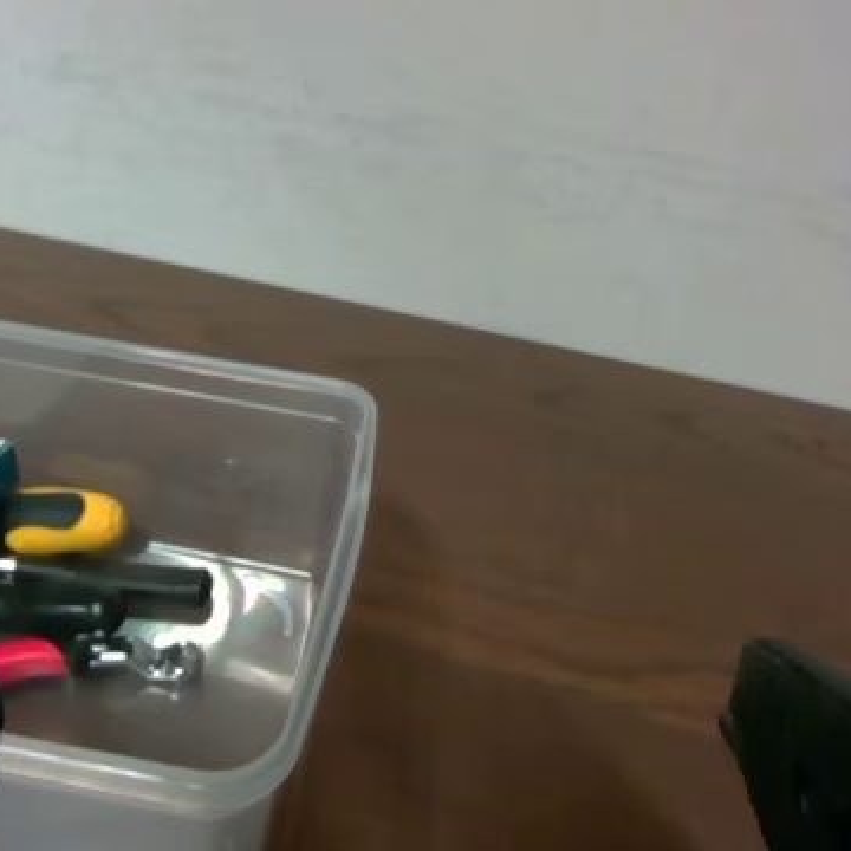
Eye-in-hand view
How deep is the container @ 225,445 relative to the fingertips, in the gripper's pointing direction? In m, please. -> Around 0.223m.
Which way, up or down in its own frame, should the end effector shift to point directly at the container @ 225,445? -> Down.
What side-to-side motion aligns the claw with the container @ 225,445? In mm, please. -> 58mm to the left.
